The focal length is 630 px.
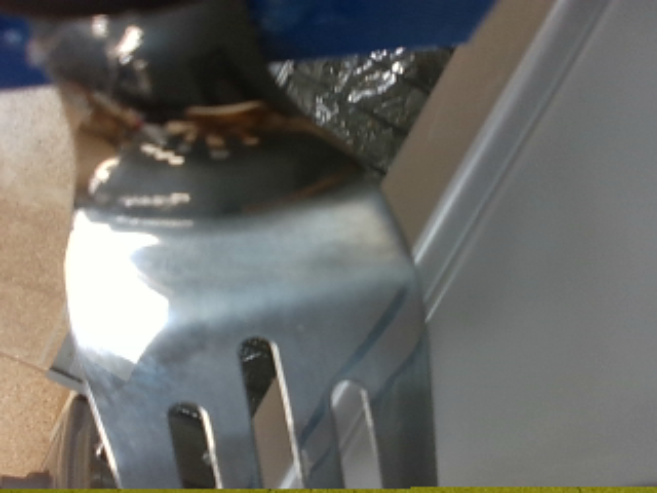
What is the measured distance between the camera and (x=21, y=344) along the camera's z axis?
37.6cm

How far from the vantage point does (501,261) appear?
144 mm

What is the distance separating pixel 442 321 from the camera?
0.145 metres

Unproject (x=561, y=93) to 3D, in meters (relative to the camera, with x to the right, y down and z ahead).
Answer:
(0.048, -0.032, 0.137)

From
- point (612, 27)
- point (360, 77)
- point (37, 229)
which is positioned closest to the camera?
point (612, 27)

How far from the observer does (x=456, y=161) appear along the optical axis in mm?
139

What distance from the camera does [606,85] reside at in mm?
138

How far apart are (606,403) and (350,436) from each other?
2.71 inches

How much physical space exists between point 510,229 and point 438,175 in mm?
20

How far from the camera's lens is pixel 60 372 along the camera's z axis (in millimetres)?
313

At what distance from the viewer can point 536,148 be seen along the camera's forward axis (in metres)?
0.138

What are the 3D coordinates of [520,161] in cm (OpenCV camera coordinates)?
(4.0, -1.8, 13.9)

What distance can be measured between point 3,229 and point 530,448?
0.310 meters

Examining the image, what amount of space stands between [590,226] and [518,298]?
0.077 feet

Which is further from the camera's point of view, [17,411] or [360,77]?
[17,411]

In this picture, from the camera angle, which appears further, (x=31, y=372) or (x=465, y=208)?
(x=31, y=372)

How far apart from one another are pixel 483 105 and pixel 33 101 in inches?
11.03

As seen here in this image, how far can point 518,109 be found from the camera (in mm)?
137

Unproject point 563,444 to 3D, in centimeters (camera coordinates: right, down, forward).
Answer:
(5.9, 5.2, 16.5)

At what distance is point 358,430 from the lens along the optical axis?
5.83 inches

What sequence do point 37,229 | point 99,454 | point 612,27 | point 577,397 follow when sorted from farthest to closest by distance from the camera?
point 37,229 → point 99,454 → point 577,397 → point 612,27

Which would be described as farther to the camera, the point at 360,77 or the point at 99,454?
the point at 360,77

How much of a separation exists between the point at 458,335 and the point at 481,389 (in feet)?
0.055
